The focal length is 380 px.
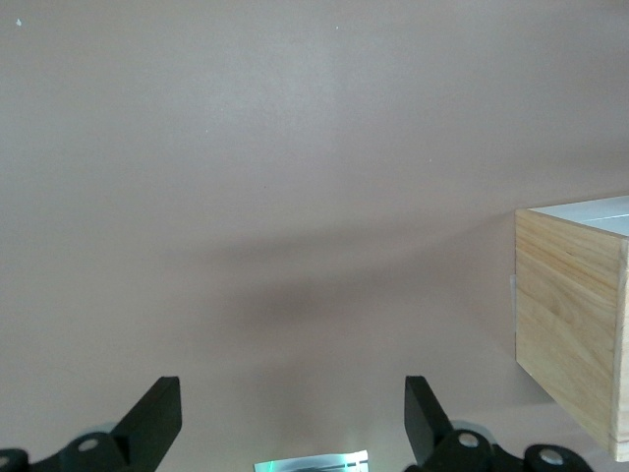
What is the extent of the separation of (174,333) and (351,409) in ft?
1.023

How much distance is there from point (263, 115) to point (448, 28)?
0.880 ft

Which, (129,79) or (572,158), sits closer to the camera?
(129,79)

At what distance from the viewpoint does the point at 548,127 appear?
20.94 inches

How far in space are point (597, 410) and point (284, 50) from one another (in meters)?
0.587

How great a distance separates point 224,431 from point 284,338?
0.196 m

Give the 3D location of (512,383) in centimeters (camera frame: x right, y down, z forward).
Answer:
(32.6, 24.0, 63.1)

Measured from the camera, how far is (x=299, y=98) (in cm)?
51.0

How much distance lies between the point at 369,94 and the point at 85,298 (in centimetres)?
50.8

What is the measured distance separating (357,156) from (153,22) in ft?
1.028

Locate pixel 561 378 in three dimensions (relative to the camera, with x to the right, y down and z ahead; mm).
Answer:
(328, 185, 508)

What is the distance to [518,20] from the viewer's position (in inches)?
19.53

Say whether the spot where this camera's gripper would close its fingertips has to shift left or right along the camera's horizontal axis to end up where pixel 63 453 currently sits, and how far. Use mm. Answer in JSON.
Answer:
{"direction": "left", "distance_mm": 56}

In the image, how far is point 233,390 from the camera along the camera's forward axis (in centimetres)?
61.3

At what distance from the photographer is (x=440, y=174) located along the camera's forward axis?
21.35 inches

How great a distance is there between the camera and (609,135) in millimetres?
539

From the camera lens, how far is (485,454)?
0.324 feet

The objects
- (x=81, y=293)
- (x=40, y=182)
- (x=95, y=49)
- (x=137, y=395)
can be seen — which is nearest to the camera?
(x=95, y=49)

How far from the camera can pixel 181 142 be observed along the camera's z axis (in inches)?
20.38

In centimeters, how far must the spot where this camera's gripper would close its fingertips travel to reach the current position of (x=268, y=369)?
46.9

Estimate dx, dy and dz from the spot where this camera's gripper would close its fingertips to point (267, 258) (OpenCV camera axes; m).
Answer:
(-0.063, -0.036, 0.398)

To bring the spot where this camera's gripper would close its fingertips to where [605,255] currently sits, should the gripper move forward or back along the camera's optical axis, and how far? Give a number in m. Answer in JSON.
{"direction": "forward", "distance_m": 0.238}

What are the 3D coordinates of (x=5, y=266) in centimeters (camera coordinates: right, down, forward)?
(-45.5, 3.9, 55.1)

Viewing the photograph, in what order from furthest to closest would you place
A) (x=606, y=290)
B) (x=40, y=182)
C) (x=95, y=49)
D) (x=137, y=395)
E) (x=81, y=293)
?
(x=137, y=395) → (x=81, y=293) → (x=40, y=182) → (x=95, y=49) → (x=606, y=290)

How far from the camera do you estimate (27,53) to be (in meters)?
0.484

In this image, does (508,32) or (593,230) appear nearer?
(593,230)
